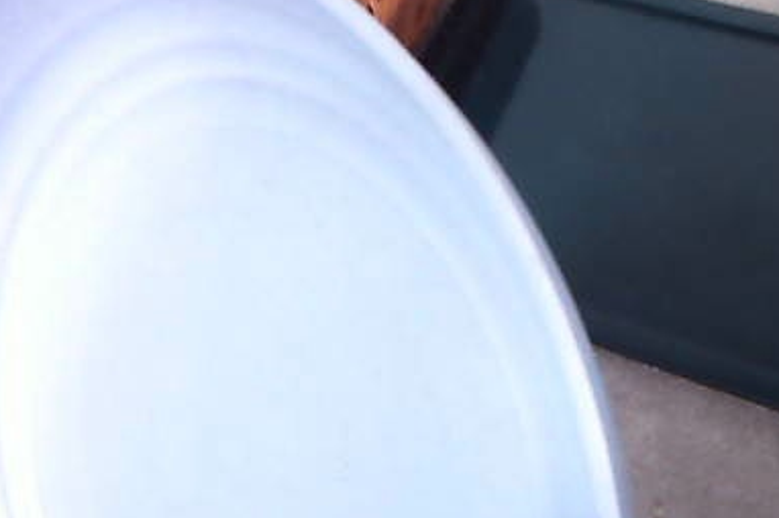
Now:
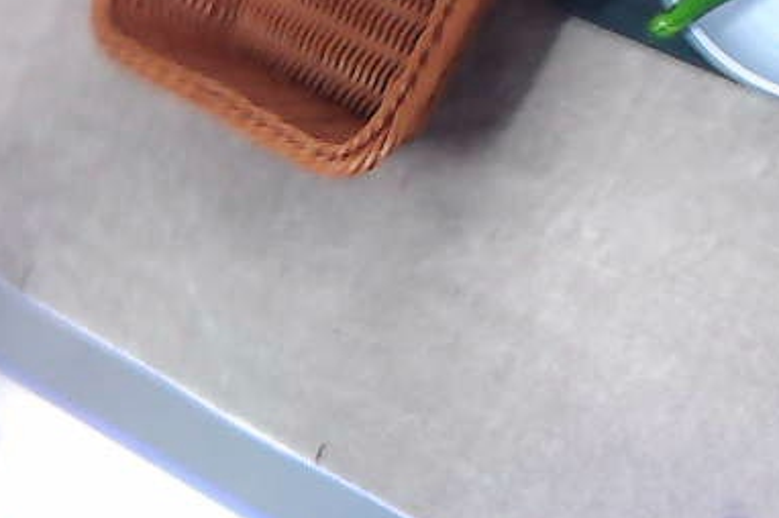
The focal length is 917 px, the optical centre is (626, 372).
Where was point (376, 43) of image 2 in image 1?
hidden
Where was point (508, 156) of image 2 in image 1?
hidden
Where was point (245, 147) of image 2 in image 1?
hidden
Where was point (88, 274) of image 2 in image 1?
out of view
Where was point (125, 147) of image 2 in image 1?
out of view
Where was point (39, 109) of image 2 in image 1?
out of view
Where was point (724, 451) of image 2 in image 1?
out of view
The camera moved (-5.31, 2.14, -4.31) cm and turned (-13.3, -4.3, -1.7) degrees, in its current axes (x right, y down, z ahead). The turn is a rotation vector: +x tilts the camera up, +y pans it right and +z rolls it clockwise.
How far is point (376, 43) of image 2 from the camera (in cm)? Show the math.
In image 1: hidden, so can't triangulate
Depth ≈ 47.2 cm
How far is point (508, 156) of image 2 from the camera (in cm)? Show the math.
In image 1: hidden, so can't triangulate
Depth ≈ 44.7 cm
